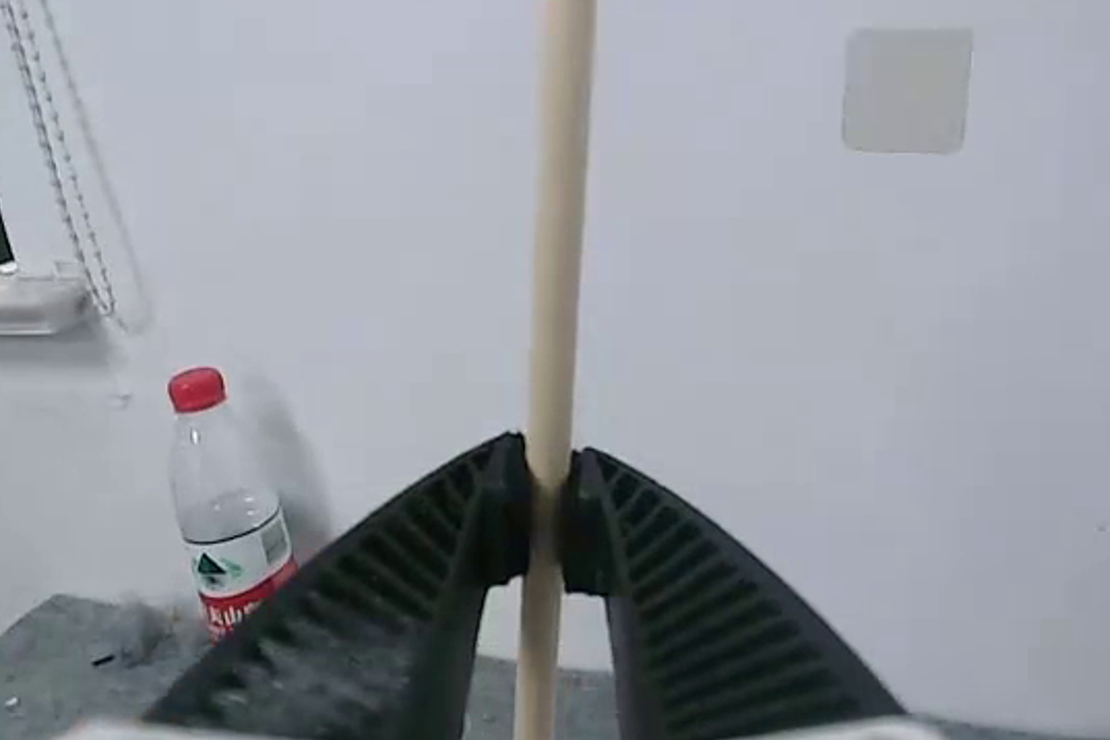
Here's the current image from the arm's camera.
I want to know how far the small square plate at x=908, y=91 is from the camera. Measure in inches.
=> ~16.8 in
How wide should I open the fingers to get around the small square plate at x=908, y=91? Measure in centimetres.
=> ~5.5 cm
